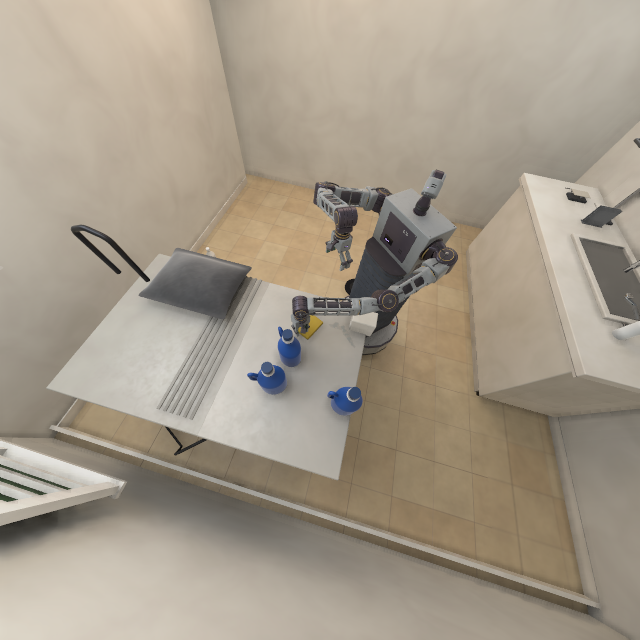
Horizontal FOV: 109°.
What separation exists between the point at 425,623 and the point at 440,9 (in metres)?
3.841

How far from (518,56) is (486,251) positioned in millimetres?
1606

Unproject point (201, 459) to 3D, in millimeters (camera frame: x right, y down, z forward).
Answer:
(-902, 1061, 1739)

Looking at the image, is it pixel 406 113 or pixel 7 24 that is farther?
pixel 406 113

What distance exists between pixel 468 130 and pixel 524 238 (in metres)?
1.360

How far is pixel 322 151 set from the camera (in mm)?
2954

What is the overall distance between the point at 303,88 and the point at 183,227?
199.0cm

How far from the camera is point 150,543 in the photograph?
0.848 metres

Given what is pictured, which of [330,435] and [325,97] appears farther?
[325,97]

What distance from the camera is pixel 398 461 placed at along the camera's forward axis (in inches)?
71.83

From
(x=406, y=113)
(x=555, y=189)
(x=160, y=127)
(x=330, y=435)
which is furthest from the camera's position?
(x=406, y=113)

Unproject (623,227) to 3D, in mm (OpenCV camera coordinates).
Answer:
(2497, -761, 1880)

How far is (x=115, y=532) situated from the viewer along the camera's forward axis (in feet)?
2.785

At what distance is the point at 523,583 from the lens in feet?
4.830

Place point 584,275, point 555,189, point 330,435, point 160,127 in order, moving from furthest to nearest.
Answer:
point 555,189 > point 160,127 > point 584,275 > point 330,435

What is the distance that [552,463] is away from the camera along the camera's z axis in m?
1.896

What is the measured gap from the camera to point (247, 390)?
1096 millimetres

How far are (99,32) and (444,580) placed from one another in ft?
12.636

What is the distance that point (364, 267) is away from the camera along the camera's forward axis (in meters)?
1.461

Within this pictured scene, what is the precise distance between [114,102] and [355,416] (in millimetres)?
2891

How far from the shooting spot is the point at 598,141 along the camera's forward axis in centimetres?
224.0

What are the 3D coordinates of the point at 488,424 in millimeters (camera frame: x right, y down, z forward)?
(1480, 918, 2007)

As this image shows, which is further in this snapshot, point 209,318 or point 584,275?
point 584,275
